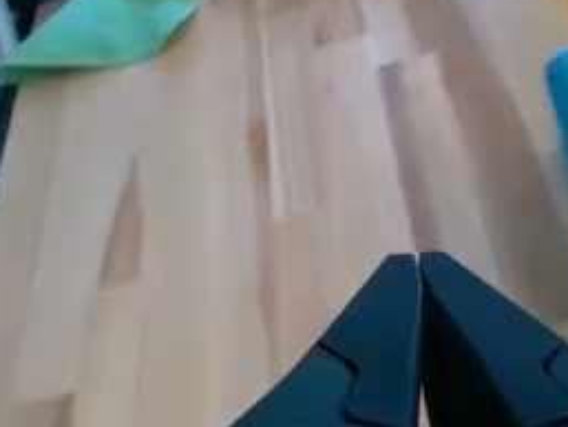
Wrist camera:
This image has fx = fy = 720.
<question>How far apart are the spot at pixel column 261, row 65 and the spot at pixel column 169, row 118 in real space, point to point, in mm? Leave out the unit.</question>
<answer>84</answer>
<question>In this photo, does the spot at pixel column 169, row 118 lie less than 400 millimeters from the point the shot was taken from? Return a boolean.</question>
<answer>false</answer>
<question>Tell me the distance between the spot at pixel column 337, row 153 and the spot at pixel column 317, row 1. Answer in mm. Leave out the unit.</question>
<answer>170</answer>
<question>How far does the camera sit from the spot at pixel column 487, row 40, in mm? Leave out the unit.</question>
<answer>505</answer>
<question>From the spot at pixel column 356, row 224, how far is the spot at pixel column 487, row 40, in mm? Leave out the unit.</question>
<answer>175</answer>
